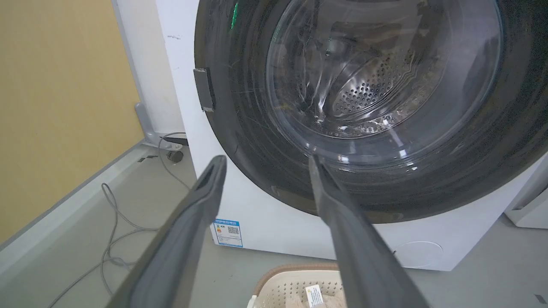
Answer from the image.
What's the distance from my viewpoint to the yellow wall @ (64, 85)? (Unit: centimeters) -> 63.2 cm.
what is distance between the yellow wall @ (64, 85) and the point at (134, 29)
(Unit: centimeters) -> 34.2 cm.
Guess how far the point at (443, 295) is from the lens. (Unit: centimeters) -> 47.0 cm.
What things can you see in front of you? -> Washing machine, basket, cable, yellow panel, floor
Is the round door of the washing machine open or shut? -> Shut
Judging by depth only, is the point at (231, 33) nearer to the viewer than the point at (348, 131)? Yes or no? -> Yes.
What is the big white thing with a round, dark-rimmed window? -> It is a front-loading washing machine.
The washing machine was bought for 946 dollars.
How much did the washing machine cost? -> The washing machine cost 946 dollars.
